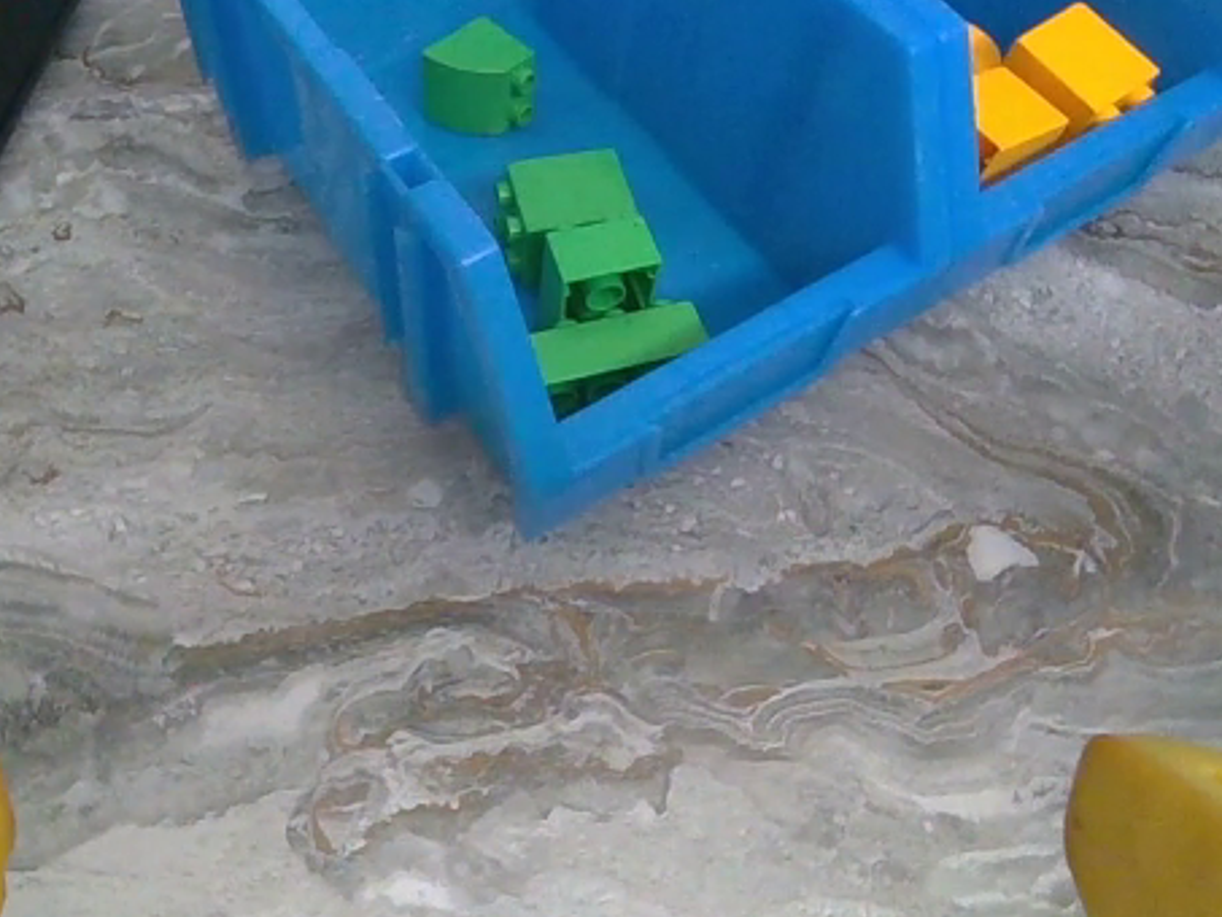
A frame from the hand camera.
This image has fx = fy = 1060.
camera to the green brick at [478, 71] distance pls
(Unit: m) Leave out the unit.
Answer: 0.386
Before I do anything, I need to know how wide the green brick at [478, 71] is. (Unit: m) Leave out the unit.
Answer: 0.040
